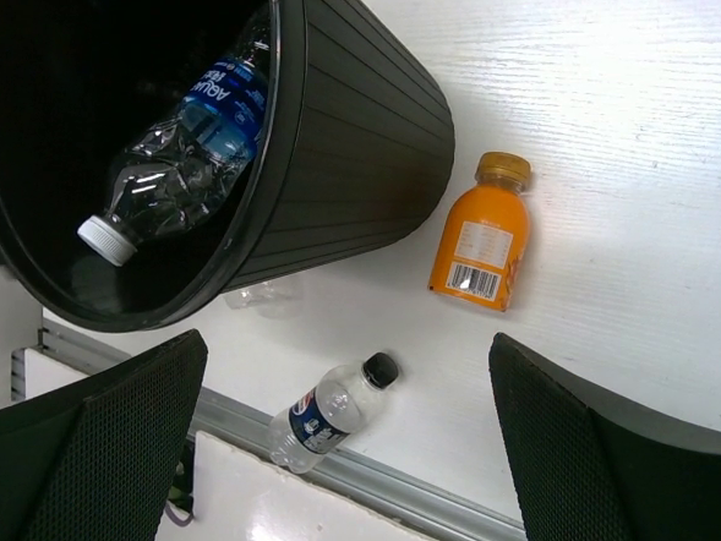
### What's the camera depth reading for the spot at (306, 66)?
18.1 cm

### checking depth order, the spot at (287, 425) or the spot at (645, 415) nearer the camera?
the spot at (645, 415)

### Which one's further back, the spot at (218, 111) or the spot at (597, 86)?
the spot at (597, 86)

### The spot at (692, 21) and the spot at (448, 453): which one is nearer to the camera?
the spot at (692, 21)

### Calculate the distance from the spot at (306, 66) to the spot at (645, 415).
15.8 cm

